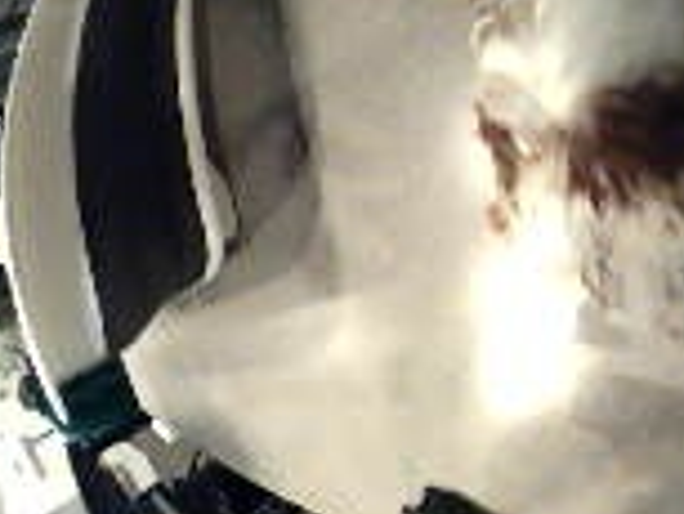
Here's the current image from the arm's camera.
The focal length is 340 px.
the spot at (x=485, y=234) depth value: 0.111 meters
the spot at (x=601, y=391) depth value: 0.086 meters
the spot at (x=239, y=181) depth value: 0.204 meters
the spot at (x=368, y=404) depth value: 0.164 meters
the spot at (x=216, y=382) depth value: 0.284 meters
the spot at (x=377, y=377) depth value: 0.156 meters
